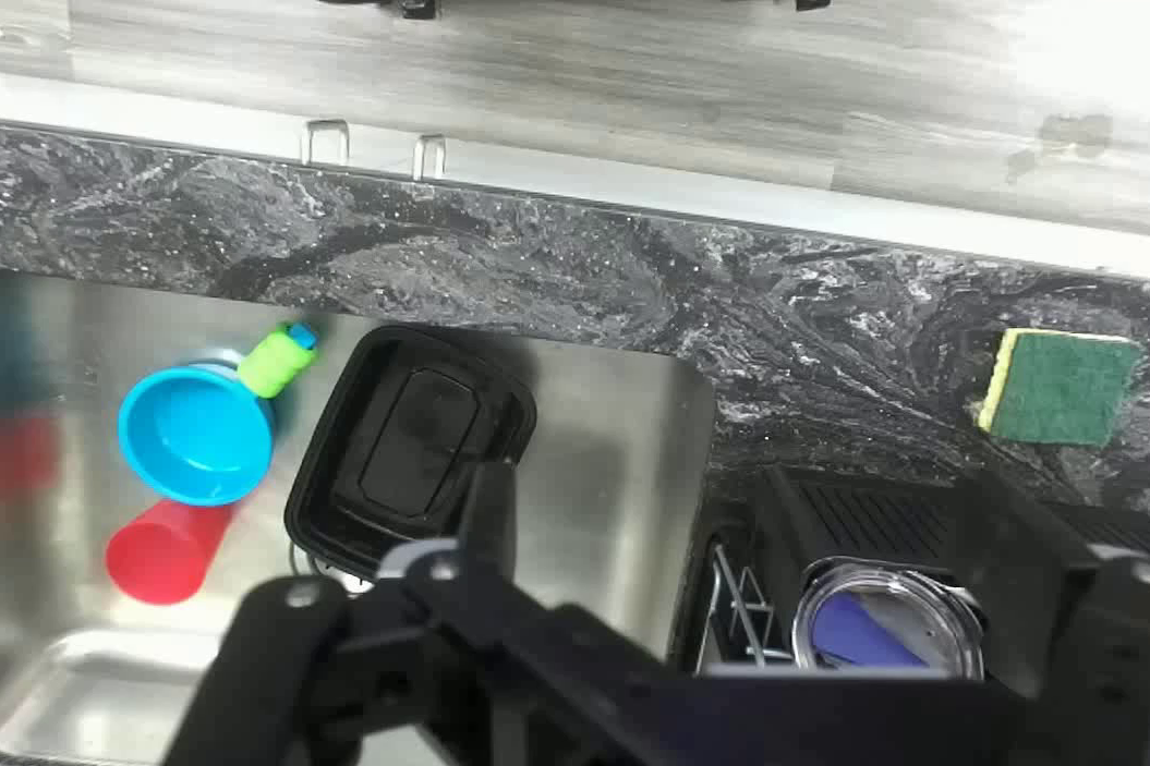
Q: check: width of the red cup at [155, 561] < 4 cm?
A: No
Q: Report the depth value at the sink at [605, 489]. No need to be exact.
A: Roughly 70 cm.
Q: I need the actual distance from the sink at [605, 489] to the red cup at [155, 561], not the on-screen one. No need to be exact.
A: I'd say 37 cm.
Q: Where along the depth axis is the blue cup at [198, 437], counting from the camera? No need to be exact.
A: 67 cm, roughly.
